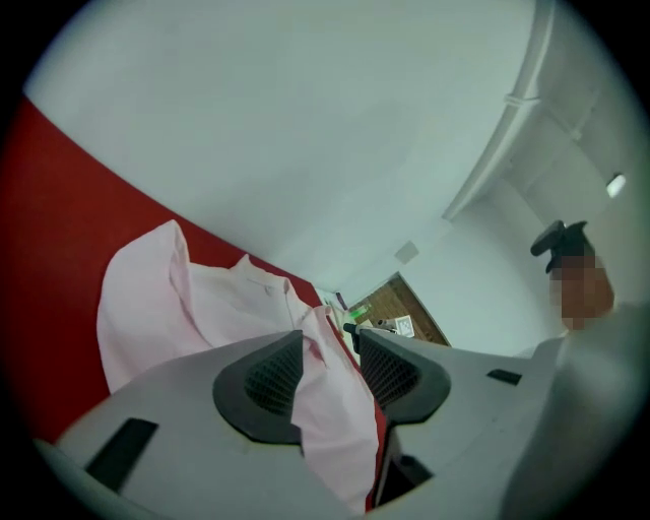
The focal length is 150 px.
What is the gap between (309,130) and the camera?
212 millimetres

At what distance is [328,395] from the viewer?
9.83 inches

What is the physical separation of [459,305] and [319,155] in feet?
5.80

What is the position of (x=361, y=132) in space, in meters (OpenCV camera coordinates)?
(0.064, -0.253, 0.258)

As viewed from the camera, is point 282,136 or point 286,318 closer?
point 282,136

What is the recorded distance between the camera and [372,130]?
10.37 inches

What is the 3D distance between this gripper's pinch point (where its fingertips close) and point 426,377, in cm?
6.9

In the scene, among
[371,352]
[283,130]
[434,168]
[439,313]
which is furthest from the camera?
[439,313]

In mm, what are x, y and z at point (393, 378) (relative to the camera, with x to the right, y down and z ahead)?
(36, 69, 70)

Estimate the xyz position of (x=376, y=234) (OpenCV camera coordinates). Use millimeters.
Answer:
(245, -122, 782)

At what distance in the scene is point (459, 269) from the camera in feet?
4.31

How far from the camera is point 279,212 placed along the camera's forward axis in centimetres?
32.9

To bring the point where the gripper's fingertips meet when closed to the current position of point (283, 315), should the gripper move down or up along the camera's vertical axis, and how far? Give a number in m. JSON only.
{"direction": "down", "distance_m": 0.083}

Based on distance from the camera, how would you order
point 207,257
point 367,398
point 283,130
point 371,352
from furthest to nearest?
1. point 367,398
2. point 207,257
3. point 283,130
4. point 371,352

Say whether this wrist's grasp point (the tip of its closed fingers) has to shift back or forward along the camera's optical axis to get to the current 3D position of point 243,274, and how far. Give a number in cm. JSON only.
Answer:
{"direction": "forward", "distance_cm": 15.5}

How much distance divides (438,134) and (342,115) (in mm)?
381

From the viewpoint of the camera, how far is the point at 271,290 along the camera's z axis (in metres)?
0.36

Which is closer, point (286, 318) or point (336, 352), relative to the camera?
point (286, 318)

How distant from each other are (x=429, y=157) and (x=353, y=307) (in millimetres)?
1359

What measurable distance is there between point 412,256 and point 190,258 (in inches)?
61.95

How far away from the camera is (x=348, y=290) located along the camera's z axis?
4.823ft

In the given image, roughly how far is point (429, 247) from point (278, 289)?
1461mm

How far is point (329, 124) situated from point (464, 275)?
180.9 cm

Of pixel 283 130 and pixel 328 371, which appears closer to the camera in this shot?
pixel 283 130

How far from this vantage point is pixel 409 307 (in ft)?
4.90

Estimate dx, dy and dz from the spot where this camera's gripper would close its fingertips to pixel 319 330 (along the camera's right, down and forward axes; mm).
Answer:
(-39, 172, 334)

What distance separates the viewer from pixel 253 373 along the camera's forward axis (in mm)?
59
